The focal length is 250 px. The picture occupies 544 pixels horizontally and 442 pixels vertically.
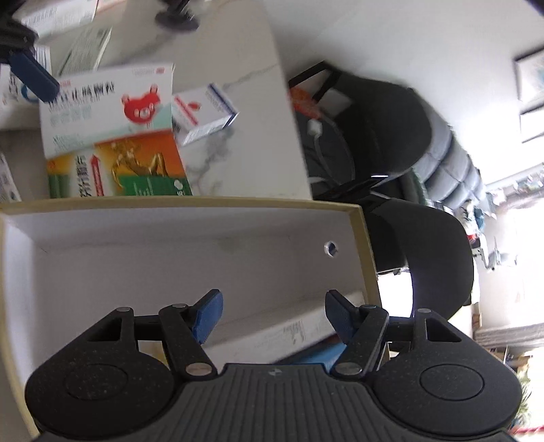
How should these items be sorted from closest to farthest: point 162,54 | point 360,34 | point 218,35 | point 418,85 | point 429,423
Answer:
point 429,423, point 162,54, point 218,35, point 360,34, point 418,85

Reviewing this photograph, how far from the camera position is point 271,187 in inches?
10.67

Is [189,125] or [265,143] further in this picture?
[265,143]

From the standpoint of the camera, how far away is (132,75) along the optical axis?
18.2 cm

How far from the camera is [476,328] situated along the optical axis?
2.909 metres

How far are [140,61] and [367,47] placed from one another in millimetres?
845

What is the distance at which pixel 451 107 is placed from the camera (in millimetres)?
933

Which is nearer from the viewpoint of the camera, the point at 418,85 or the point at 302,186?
the point at 302,186

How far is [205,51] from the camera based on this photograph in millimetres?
237

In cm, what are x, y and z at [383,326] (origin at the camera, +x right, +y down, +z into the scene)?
(3.8, 3.1, 7.9)

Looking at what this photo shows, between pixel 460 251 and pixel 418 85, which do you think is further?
pixel 418 85

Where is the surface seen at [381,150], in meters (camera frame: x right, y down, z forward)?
(0.420, -0.333, 0.893)

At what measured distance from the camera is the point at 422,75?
791mm

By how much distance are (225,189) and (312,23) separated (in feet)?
2.458

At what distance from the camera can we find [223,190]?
241mm

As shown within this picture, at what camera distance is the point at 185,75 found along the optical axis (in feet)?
0.734

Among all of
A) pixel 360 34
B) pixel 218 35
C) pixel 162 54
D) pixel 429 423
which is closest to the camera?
pixel 429 423

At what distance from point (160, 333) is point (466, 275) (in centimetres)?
85.1

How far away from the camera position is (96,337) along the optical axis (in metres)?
0.063

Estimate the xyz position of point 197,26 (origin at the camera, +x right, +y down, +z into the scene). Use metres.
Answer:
(-0.096, -0.263, 0.228)

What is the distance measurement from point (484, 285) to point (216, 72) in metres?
3.147

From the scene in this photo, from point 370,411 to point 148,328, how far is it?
0.077m

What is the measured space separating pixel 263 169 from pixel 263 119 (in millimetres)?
63
